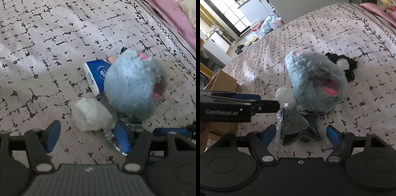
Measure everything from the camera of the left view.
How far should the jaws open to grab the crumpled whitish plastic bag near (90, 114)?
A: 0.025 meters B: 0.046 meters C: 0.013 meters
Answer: B
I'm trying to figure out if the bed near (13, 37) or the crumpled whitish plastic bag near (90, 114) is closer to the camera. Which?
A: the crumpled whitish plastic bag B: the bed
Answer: A
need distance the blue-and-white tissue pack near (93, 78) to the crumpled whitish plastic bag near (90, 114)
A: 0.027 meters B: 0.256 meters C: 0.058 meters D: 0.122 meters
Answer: C
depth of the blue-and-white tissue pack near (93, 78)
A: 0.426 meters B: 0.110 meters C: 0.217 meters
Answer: C
